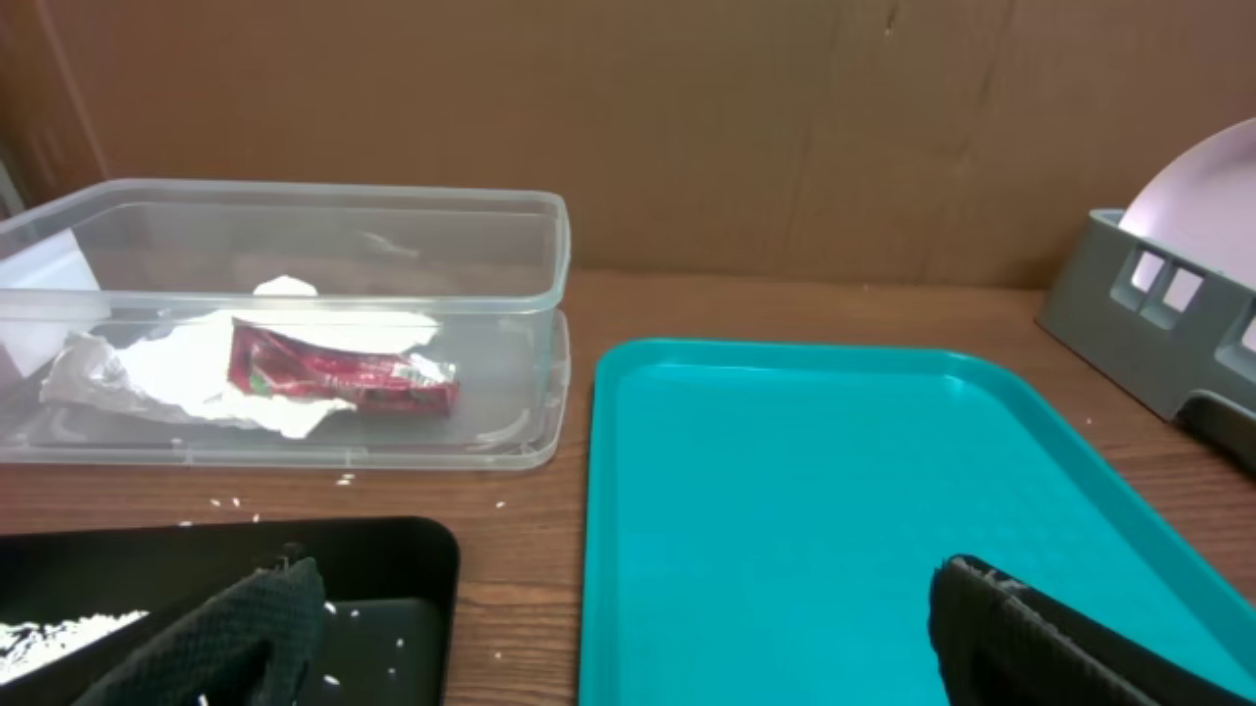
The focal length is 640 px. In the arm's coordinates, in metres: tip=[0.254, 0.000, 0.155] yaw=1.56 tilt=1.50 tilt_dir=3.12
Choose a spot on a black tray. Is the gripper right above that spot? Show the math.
Black tray: at (110, 571)
Spot straight below the gripper: below the picture
Offset right in the picture ≈ -0.201 m
Offset up in the picture ≈ 0.113 m
Picture right, in the arm's axes = (cos(yaw), sin(yaw)) = (cos(1.56), sin(1.56)) = (0.011, 1.000)
Picture up, in the arm's axes = (-sin(yaw), cos(yaw)) = (-1.000, 0.011)
Move = offset right · picture right + offset up · picture up = -0.201 · (0.011, 1.000) + 0.113 · (-1.000, 0.011) = (-0.115, -0.200) m
Target = tip + move = (0.254, 0.000) + (-0.115, -0.200) = (0.139, -0.200) m
Distance to move = √((-0.115)² + (-0.200)²) = 0.231 m
Lined up (within 0.02 m)? 0.231 ≥ 0.02, so no
